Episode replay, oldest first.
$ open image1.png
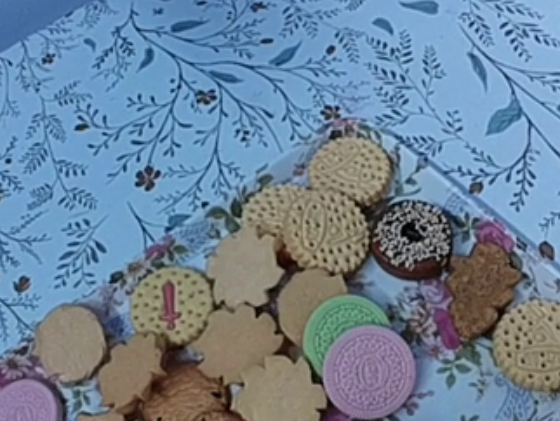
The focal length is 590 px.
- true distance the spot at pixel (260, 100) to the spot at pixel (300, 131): 4 centimetres
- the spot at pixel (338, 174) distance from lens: 34 centimetres
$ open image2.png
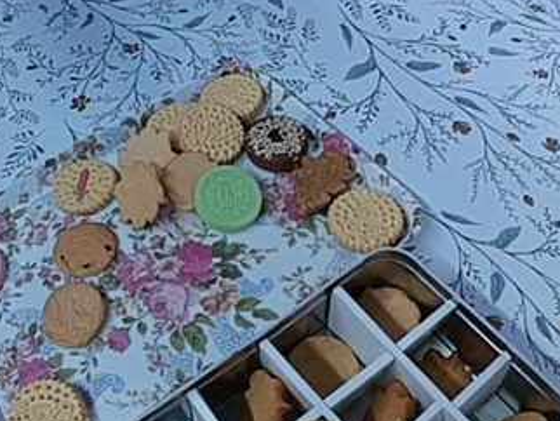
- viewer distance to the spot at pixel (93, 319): 34 centimetres
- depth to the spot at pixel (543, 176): 41 centimetres
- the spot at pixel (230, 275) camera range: 36 centimetres
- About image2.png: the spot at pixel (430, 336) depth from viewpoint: 29 centimetres
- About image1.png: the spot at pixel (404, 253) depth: 30 centimetres
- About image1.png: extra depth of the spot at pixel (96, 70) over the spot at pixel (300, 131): 7 centimetres
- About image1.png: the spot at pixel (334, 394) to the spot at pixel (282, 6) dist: 32 centimetres
